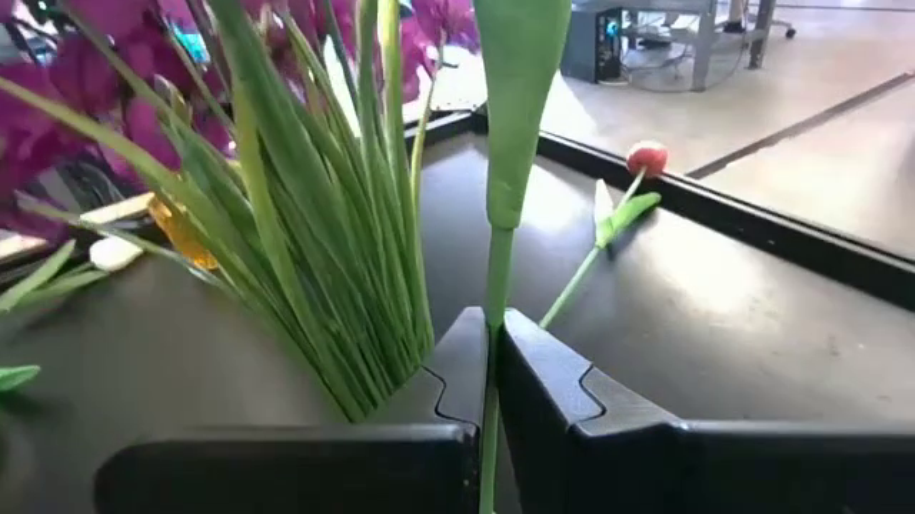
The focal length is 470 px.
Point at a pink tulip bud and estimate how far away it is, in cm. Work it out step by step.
Pixel: (646, 159)
Opposite edges: (626, 159), (666, 159)
Size in pixels = 666 − 626 = 40 px
Real size ≈ 3.6 cm
Distance from the camera = focal length × real size ÷ size in pixels = 470 × 3.6 ÷ 40 = 42.3 cm
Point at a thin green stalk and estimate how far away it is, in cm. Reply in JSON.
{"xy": [595, 250], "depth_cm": 39.5}
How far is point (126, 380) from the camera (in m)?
0.359
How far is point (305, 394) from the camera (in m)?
0.319
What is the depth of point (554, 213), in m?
0.460
